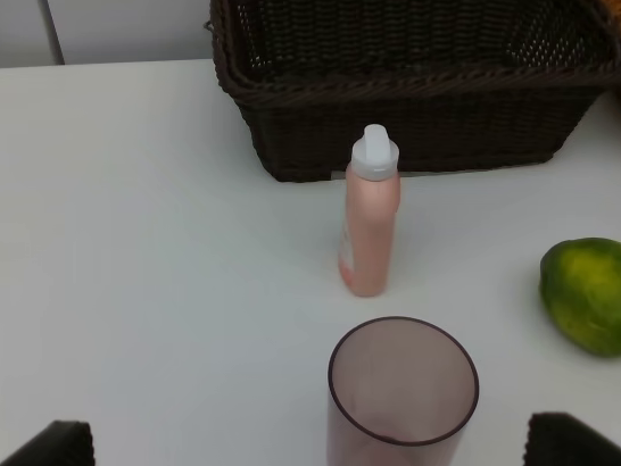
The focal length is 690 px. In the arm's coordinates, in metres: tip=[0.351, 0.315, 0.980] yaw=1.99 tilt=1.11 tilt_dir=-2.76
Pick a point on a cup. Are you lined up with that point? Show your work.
Cup: at (403, 380)
Where the gripper would land if it went straight down: below the image
Offset right in the image ≈ 0.074 m
Offset up in the image ≈ 0.138 m
Image right, in the arm's axes = (cos(yaw), sin(yaw)) = (cos(1.99), sin(1.99)) = (-0.407, 0.913)
Image up, in the arm's axes = (-sin(yaw), cos(yaw)) = (-0.913, -0.407)
Move = offset right × image right + offset up × image up = 0.074 × (-0.407, 0.913) + 0.138 × (-0.913, -0.407) = (-0.156, 0.011) m
Goal = tip + move = (0.351, 0.315) + (-0.156, 0.011) = (0.195, 0.326) m
Distance to move = √((-0.156)² + 0.011²) = 0.156 m
Lined up (within 0.02 m)? 0.156 ≥ 0.02, so no
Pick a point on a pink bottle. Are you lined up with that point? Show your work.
Pink bottle: at (372, 176)
Where the gripper would land if it went straight down: below the image
Offset right in the image ≈ 0.060 m
Offset up in the image ≈ 0.249 m
Image right, in the arm's axes = (cos(yaw), sin(yaw)) = (cos(1.99), sin(1.99)) = (-0.407, 0.913)
Image up, in the arm's axes = (-sin(yaw), cos(yaw)) = (-0.913, -0.407)
Move = offset right × image right + offset up × image up = 0.060 × (-0.407, 0.913) + 0.249 × (-0.913, -0.407) = (-0.252, -0.047) m
Goal = tip + move = (0.351, 0.315) + (-0.252, -0.047) = (0.099, 0.268) m
Distance to move = √((-0.252)² + (-0.047)²) = 0.256 m
Lined up (within 0.02 m)? 0.256 ≥ 0.02, so no
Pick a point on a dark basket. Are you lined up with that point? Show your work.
Dark basket: at (477, 80)
Where the gripper would land if it went straight down: below the image
Offset right in the image ≈ 0.137 m
Offset up in the image ≈ 0.342 m
Image right, in the arm's axes = (cos(yaw), sin(yaw)) = (cos(1.99), sin(1.99)) = (-0.407, 0.913)
Image up, in the arm's axes = (-sin(yaw), cos(yaw)) = (-0.913, -0.407)
Move = offset right × image right + offset up × image up = 0.137 × (-0.407, 0.913) + 0.342 × (-0.913, -0.407) = (-0.368, -0.014) m
Goal = tip + move = (0.351, 0.315) + (-0.368, -0.014) = (-0.017, 0.301) m
Distance to move = √((-0.368)² + (-0.014)²) = 0.368 m
Lined up (within 0.02 m)? 0.368 ≥ 0.02, so no
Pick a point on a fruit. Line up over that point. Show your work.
Fruit: at (593, 286)
Where the gripper would land if it went straight down: below the image
Offset right in the image ≈ 0.193 m
Offset up in the image ≈ 0.202 m
Image right, in the arm's axes = (cos(yaw), sin(yaw)) = (cos(1.99), sin(1.99)) = (-0.407, 0.913)
Image up, in the arm's axes = (-sin(yaw), cos(yaw)) = (-0.913, -0.407)
Move = offset right × image right + offset up × image up = 0.193 × (-0.407, 0.913) + 0.202 × (-0.913, -0.407) = (-0.263, 0.094) m
Goal = tip + move = (0.351, 0.315) + (-0.263, 0.094) = (0.088, 0.409) m
Distance to move = √((-0.263)² + 0.094²) = 0.279 m
Lined up before the move (within 0.02 m)? 0.279 ≥ 0.02, so no
